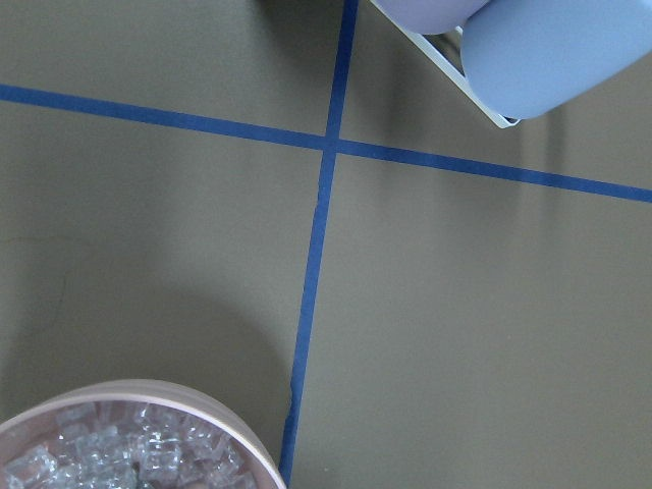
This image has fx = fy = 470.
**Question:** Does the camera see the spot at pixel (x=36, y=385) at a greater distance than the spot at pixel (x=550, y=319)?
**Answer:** Nope

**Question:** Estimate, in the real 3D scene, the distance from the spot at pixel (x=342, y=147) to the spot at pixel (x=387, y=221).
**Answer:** 2.5 inches

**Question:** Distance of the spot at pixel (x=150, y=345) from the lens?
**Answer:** 13.1 inches

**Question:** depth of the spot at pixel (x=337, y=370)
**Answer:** 14.1 inches

